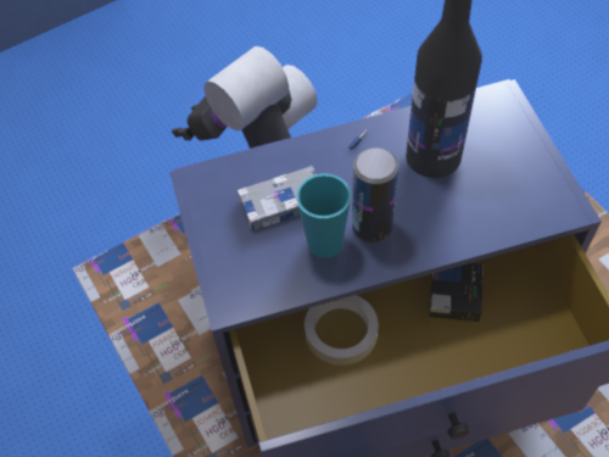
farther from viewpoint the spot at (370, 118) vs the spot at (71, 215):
spot at (71, 215)
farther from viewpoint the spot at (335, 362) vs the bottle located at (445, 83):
spot at (335, 362)
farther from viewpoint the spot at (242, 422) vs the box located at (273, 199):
spot at (242, 422)
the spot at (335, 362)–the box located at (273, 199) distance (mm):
242
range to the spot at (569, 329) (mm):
1119
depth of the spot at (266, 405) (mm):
1071
